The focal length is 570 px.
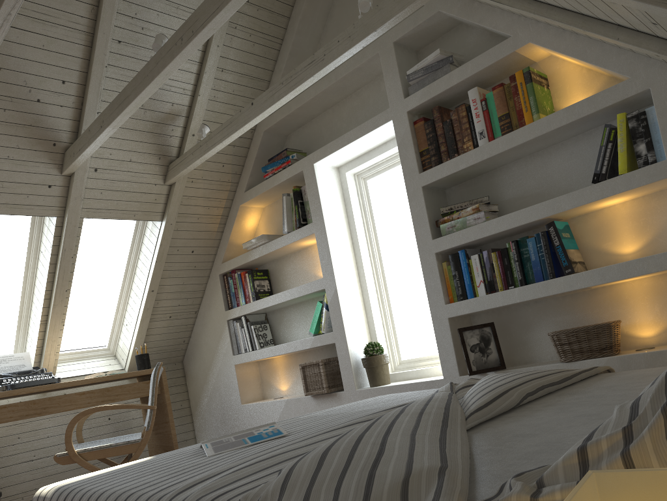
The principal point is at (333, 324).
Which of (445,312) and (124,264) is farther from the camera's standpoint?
(124,264)

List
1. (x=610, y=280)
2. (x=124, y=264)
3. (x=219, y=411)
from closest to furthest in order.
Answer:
(x=610, y=280)
(x=124, y=264)
(x=219, y=411)

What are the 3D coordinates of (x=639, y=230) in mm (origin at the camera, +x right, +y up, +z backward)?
(1237, 382, -2317)

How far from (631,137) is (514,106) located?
501mm

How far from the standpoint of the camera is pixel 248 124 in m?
2.87

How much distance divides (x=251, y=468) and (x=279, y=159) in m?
2.75

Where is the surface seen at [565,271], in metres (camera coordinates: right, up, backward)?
(0.96, 0.22, -2.37)

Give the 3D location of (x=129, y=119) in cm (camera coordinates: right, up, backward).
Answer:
(-110, 112, -311)

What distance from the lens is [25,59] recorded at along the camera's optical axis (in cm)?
264

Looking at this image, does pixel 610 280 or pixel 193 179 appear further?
pixel 193 179

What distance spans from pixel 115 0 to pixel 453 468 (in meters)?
2.86

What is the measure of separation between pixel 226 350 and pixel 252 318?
1.11ft

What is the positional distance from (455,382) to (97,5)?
8.06 ft

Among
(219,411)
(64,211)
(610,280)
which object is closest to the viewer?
(610,280)

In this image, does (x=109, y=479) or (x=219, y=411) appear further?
(x=219, y=411)

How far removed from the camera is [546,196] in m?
2.57

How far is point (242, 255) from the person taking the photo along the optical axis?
387 centimetres

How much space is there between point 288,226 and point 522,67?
5.12ft

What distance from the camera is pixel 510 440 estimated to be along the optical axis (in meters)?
1.00

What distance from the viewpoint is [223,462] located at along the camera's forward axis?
1263 millimetres

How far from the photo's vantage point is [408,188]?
286 centimetres

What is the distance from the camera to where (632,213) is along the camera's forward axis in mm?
2330

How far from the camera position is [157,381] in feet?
9.24
